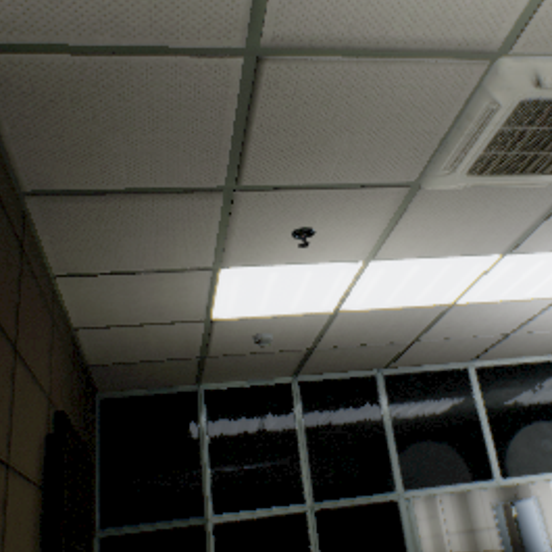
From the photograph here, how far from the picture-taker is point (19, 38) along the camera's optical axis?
2225 millimetres

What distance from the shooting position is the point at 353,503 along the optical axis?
6748 millimetres

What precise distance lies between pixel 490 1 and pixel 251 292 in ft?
9.23

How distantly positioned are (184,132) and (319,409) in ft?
15.6

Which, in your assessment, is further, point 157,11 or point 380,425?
point 380,425

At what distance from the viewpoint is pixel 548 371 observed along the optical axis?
25.0 ft

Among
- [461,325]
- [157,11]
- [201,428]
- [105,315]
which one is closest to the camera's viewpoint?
[157,11]

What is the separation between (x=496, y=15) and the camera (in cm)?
235

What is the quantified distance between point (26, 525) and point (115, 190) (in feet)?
5.29

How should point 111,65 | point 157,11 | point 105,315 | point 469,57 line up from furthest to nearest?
point 105,315
point 469,57
point 111,65
point 157,11

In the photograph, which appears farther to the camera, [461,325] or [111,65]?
[461,325]

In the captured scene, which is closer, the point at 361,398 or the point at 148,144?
the point at 148,144

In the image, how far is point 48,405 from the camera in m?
3.95

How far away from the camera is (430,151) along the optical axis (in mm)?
3188

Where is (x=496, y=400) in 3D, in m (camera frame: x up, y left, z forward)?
(-1.34, -2.44, 7.39)

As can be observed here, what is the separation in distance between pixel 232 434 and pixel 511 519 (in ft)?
39.5

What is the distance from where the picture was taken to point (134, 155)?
2.95m

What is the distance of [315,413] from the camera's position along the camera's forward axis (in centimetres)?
706

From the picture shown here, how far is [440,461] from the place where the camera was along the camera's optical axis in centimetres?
705

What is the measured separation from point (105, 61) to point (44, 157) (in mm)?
699

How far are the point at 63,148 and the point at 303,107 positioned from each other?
3.42 feet

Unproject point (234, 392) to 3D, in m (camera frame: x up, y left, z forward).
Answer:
(-1.17, 0.42, 7.03)

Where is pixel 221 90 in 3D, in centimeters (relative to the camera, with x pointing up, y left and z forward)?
(74, 21, 259)
